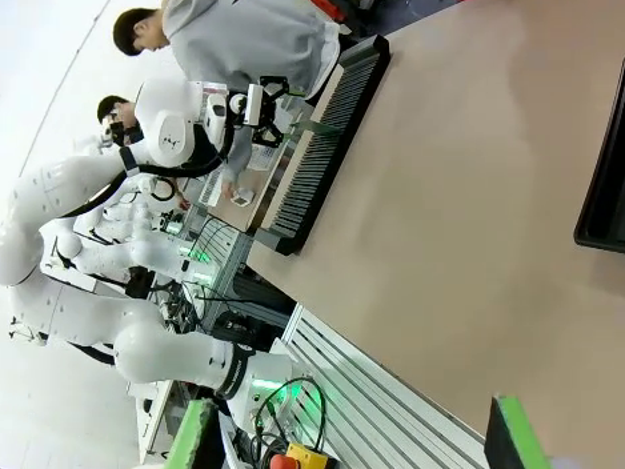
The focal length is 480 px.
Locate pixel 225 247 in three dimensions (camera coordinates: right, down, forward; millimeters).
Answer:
(-399, 55, 2185)

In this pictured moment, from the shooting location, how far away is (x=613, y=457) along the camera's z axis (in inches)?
10.02

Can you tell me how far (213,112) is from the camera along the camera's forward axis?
0.906m

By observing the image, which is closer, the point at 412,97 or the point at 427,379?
the point at 427,379

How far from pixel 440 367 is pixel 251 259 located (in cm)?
79.1

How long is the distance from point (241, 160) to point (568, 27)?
128.1 cm

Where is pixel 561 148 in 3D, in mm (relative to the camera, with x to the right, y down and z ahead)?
(244, -89, 424)

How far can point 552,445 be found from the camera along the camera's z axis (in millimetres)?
304

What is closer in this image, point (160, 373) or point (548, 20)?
point (548, 20)

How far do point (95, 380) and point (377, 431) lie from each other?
189.94 inches

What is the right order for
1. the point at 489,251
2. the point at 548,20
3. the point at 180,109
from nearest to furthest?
1. the point at 489,251
2. the point at 548,20
3. the point at 180,109

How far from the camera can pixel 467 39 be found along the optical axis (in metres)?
0.680

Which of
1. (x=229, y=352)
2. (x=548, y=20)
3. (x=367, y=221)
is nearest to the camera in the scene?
(x=548, y=20)

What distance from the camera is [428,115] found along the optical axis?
69.3 cm

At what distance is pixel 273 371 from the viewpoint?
3.372 ft

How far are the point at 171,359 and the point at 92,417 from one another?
13.007ft

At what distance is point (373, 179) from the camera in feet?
2.517

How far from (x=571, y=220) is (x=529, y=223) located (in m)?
0.050

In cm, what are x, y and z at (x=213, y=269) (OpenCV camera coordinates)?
(-46.0, 16.0, 219.9)

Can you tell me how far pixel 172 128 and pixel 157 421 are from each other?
1.627 m

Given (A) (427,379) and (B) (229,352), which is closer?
(A) (427,379)

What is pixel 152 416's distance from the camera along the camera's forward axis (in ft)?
6.843

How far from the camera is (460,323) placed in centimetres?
45.7
